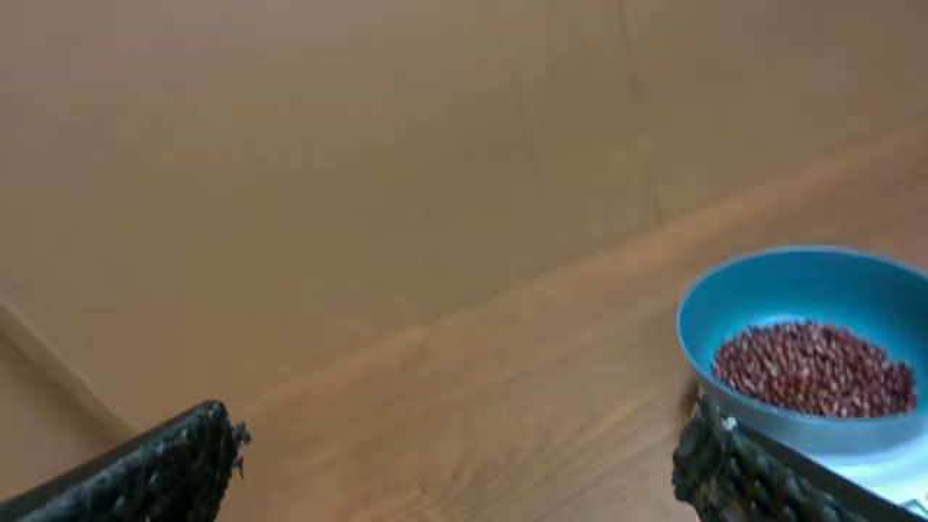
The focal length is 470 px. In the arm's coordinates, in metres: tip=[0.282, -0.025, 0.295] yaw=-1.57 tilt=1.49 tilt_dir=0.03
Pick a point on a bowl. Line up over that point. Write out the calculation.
Bowl: pixel (835, 284)
Spot straight below the gripper: below the image
Gap right in the image ≈ 0.231 m
Gap up in the image ≈ 0.241 m
Image right, in the arm's axes = (cos(yaw), sin(yaw)) = (cos(-1.57), sin(-1.57)) = (0.001, -1.000)
Image up, in the arm's axes = (-sin(yaw), cos(yaw)) = (1.000, 0.001)
Move = gap right × image right + gap up × image up = 0.231 × (0.001, -1.000) + 0.241 × (1.000, 0.001) = (0.241, -0.231) m
New position = tip + move = (0.282, -0.025) + (0.241, -0.231) = (0.523, -0.256) m
Length of the move = √(0.241² + (-0.231)²) = 0.334 m
Lined up before moving (within 0.02 m)? 0.334 ≥ 0.02, so no
